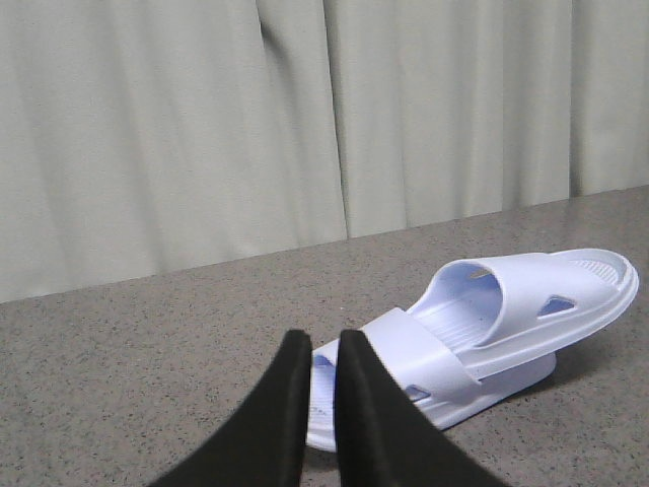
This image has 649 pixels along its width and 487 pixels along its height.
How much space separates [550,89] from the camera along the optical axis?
72.4 centimetres

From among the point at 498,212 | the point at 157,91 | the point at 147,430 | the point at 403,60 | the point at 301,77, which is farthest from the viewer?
the point at 498,212

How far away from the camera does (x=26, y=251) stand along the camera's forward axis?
0.56 m

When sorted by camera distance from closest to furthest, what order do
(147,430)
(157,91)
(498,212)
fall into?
(147,430)
(157,91)
(498,212)

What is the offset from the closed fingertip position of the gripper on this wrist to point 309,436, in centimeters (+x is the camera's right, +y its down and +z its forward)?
(-0.9, 9.8, 19.2)

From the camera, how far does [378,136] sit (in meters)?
0.67

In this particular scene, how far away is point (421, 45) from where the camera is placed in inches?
25.87

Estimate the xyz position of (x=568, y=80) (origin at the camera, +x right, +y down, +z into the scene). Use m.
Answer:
(0.355, -0.208, 0.737)

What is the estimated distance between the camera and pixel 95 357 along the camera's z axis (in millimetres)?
460

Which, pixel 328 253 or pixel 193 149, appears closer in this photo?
pixel 193 149

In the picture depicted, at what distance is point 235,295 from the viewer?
21.87 inches

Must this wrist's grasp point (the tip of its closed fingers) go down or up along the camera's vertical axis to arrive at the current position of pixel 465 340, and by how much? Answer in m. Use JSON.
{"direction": "down", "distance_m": 0.052}

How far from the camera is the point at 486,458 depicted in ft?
1.07

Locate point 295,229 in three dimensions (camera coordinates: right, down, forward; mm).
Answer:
(-40, 9, 673)

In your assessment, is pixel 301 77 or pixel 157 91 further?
pixel 301 77

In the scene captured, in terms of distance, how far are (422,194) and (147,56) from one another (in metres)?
0.41

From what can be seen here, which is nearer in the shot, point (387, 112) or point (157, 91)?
point (157, 91)

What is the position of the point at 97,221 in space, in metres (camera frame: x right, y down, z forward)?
(-0.260, -0.002, 0.577)

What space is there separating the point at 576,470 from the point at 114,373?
0.36 metres

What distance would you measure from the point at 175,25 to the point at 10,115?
19.2 centimetres

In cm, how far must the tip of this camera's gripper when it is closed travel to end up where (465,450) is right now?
26.4

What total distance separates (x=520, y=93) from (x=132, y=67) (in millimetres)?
532

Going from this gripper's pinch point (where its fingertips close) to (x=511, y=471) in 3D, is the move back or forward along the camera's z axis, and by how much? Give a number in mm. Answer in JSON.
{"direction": "forward", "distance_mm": 201}

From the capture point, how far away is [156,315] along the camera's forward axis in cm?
52.6

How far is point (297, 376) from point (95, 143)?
0.54m

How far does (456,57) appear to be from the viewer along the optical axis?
679mm

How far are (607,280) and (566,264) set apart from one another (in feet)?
0.11
